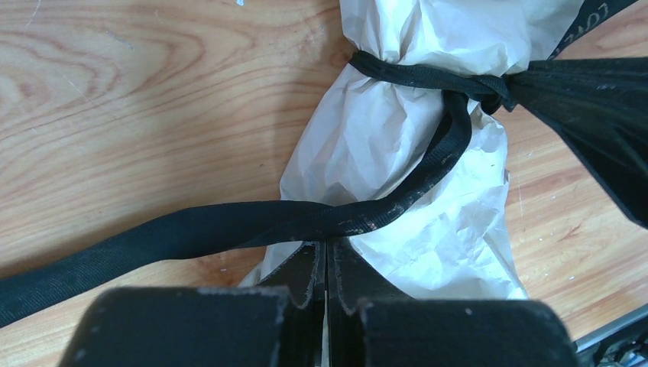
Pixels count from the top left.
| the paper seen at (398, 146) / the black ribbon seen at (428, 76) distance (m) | 0.025 |
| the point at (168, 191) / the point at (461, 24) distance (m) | 0.126 |
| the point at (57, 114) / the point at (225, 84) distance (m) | 0.056 |
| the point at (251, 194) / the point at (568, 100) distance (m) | 0.127 |
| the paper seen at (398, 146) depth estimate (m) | 0.112 |
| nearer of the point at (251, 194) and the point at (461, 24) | point at (461, 24) |
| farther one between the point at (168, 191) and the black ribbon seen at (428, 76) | point at (168, 191) |
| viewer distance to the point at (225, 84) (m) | 0.125 |
